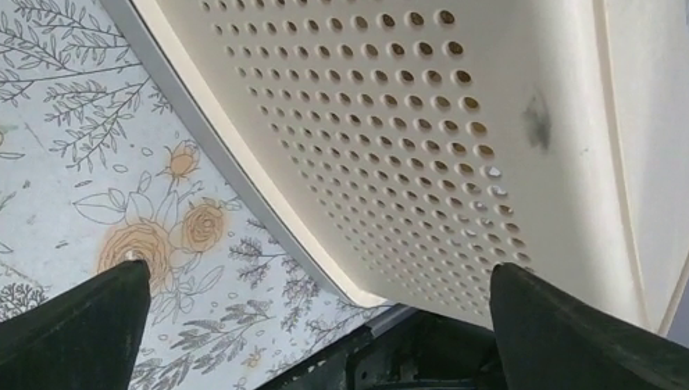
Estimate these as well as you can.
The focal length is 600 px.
### Distance between the surface at (297, 389) and the surface at (632, 361) please
Give it in inches. No need to be exact. Return JSON.
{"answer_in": 13}

### Distance between the surface at (543, 72) and the surface at (459, 164) please
Give it in inches. No need to be exact. Return JSON.
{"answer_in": 2}

### Distance between the surface at (581, 50) and the surface at (399, 124) please
Give it in inches. No need to be exact. Return JSON.
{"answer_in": 3}

### Tell me: the surface at (632, 361) or the surface at (297, 389), which is nearer the camera? Return JSON.
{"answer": "surface at (632, 361)"}

